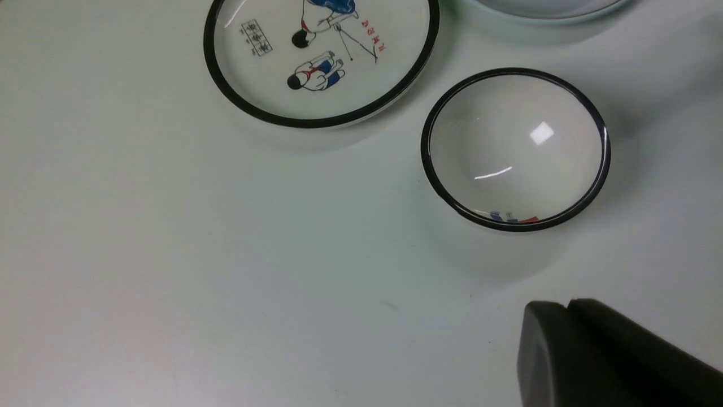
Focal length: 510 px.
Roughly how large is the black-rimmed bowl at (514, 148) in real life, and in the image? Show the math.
Physical size ≈ 11.6 cm
Opposite edges: (421, 158), (610, 141)
Size in pixels = sqrt((610 - 421)^2 + (158 - 141)^2) = 190 px
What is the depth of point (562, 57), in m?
0.40
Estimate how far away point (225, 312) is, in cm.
36.5
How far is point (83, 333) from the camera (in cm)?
37.4
